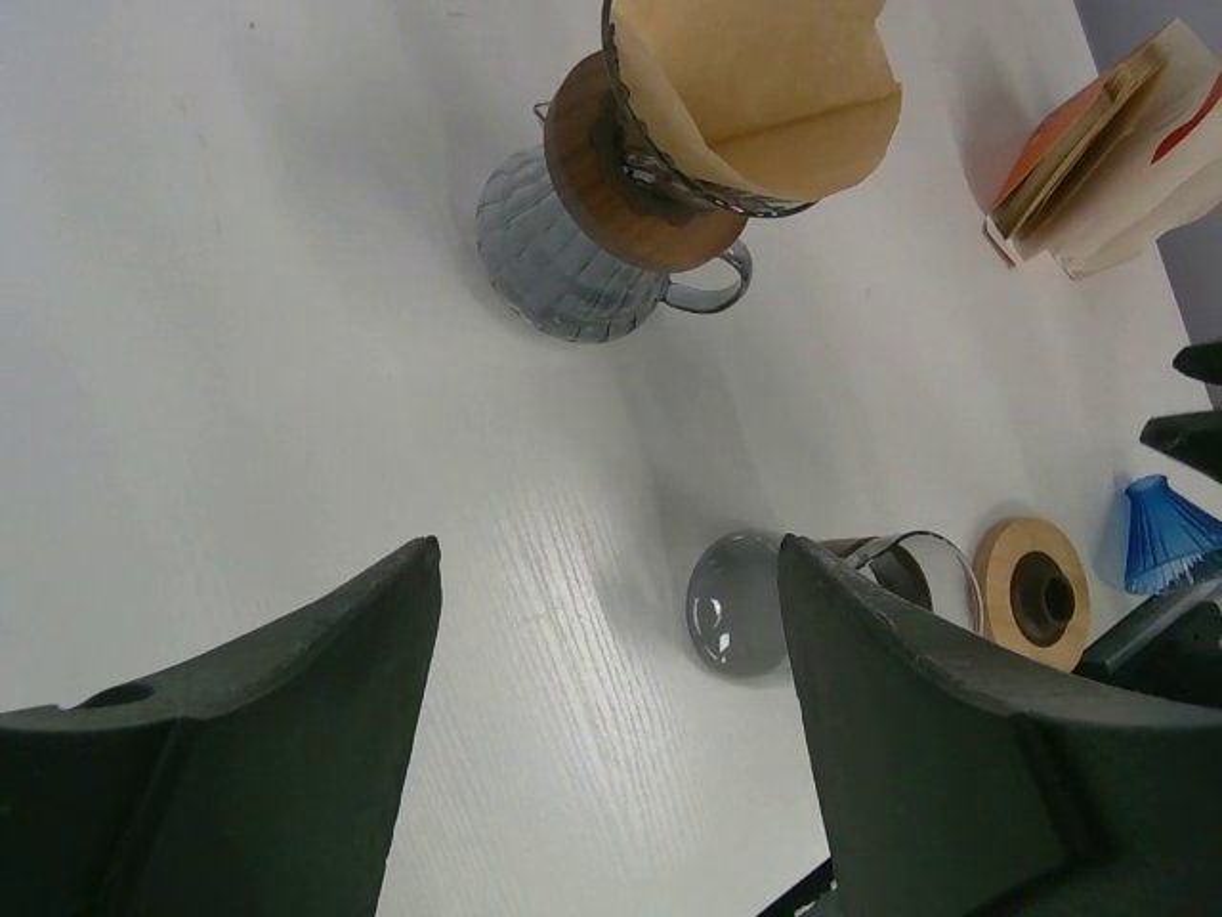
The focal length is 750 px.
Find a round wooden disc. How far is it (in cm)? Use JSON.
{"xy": [659, 234], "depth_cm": 31.7}
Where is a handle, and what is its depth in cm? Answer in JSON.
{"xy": [694, 300], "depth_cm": 41.2}
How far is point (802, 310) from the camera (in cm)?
49.2
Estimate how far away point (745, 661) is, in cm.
42.9
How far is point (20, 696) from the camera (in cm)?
27.7
